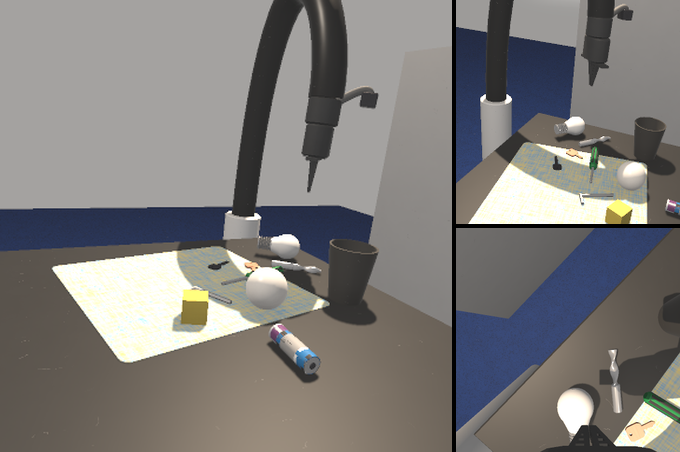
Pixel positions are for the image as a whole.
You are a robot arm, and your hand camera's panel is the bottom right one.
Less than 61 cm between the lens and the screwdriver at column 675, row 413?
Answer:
Yes.
